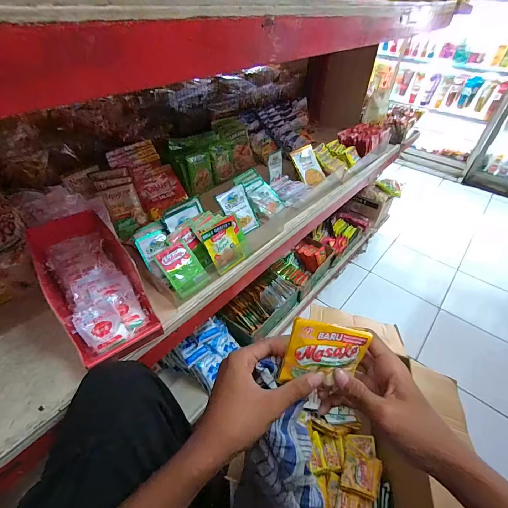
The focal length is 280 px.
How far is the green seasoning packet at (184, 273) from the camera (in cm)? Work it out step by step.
Edge pixels: (166, 247), (195, 291)
True size ≈ 9.6 cm
Size in the image = √((195 − 166)² + (291 − 247)²) = 53 px
Depth = focal length × true size ÷ size in the image = 280 × 9.6 ÷ 53 = 50.7 cm
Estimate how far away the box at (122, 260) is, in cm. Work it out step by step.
Edge pixels: (62, 217), (123, 356)
True size ≈ 24.7 cm
Size in the image = √((123 − 62)² + (356 − 217)²) = 152 px
Depth = focal length × true size ÷ size in the image = 280 × 24.7 ÷ 152 = 45.5 cm
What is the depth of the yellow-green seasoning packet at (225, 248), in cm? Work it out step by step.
Edge pixels: (215, 223), (236, 265)
True size ≈ 9.1 cm
Size in the image = √((236 − 215)² + (265 − 223)²) = 47 px
Depth = focal length × true size ÷ size in the image = 280 × 9.1 ÷ 47 = 54.2 cm
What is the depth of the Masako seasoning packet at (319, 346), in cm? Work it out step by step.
Edge pixels: (286, 350), (367, 350)
True size ≈ 8.8 cm
Size in the image = 367 − 286 = 81 px
Depth = focal length × true size ÷ size in the image = 280 × 8.8 ÷ 81 = 30.4 cm
